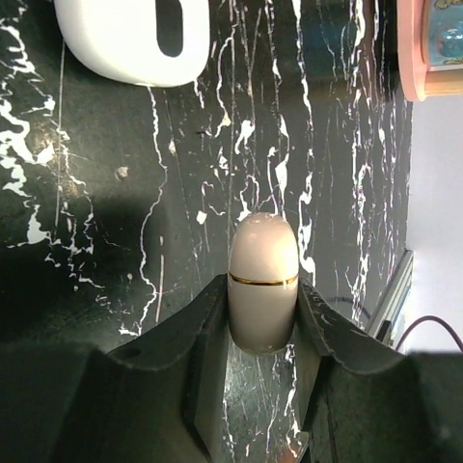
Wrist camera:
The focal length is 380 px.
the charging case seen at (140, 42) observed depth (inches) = 4.3
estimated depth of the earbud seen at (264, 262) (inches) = 4.4
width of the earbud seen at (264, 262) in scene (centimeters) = 2.2
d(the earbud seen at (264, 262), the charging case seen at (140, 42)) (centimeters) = 7.4
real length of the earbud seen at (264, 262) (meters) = 0.046
